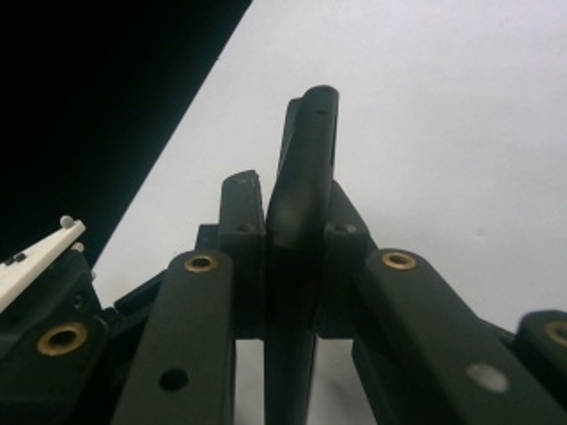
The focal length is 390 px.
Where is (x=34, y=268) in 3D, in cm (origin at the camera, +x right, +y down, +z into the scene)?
(-10.5, 2.3, 15.3)

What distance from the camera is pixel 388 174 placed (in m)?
0.27

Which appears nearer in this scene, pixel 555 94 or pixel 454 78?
pixel 555 94

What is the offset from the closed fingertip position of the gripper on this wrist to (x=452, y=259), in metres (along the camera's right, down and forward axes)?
(0.093, 0.019, 0.106)

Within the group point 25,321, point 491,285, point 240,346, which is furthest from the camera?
point 240,346

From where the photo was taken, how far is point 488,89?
0.25 metres

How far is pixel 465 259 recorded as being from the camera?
21.5 cm

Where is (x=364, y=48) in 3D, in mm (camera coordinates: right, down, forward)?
(69, -142, 340)

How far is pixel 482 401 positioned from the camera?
0.156 ft

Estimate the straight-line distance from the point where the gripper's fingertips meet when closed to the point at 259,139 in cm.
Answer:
27.9

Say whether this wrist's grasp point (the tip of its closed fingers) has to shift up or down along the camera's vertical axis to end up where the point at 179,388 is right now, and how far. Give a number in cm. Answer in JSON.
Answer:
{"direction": "down", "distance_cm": 1.8}

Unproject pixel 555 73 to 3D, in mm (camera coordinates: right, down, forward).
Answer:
(152, -78, 229)

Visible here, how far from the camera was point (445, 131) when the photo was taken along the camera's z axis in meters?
0.26

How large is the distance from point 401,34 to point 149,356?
33.3 cm

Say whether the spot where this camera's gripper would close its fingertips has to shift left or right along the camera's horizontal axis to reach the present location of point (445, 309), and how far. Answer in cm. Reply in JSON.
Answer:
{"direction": "right", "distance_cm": 2.7}

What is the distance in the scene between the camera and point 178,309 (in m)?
0.06

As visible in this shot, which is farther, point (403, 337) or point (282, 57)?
point (282, 57)

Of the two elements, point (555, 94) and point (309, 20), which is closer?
point (555, 94)

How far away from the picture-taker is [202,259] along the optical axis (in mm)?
77

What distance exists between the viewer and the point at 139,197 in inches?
19.27

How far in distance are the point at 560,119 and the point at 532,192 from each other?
0.04m

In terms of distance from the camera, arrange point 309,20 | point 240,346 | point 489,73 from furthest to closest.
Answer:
point 309,20 → point 240,346 → point 489,73

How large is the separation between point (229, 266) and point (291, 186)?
0.081 feet

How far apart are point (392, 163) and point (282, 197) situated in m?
0.20

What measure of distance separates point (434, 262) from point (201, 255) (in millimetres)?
179

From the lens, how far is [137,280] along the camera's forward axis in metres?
0.41

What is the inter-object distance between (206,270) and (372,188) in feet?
0.70
